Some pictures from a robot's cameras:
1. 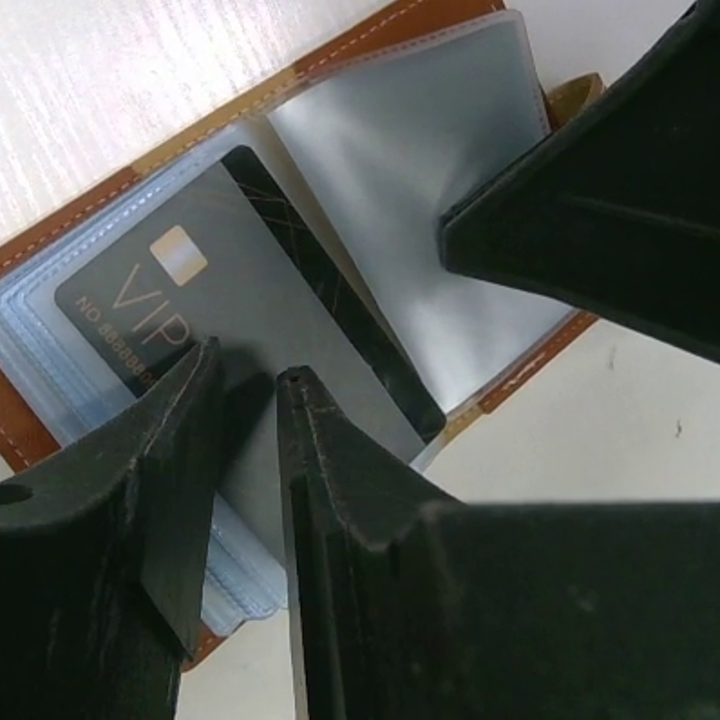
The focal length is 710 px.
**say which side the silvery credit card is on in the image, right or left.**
Left

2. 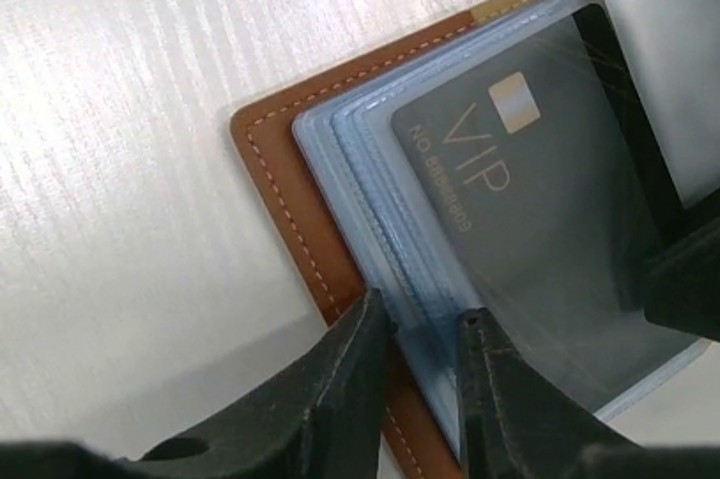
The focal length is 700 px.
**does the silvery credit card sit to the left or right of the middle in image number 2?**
Right

